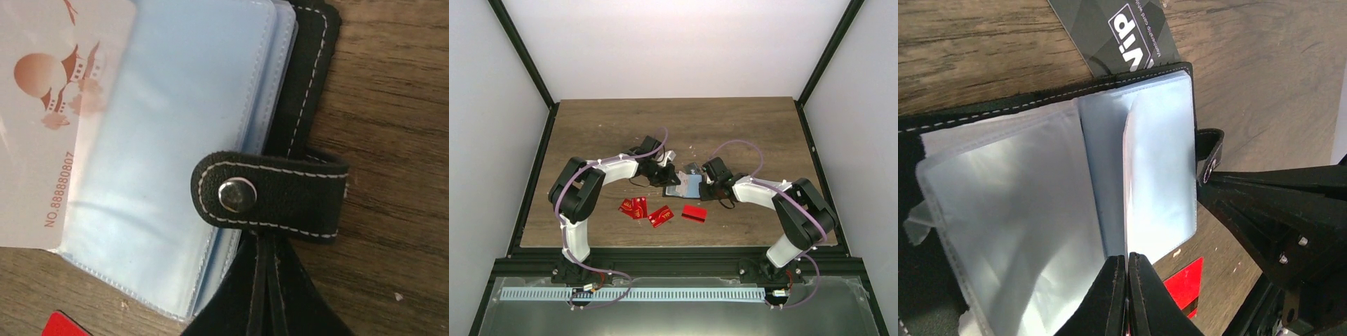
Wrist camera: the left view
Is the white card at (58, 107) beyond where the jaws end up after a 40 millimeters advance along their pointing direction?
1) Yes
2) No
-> 2
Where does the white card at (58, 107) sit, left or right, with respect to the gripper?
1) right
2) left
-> 2
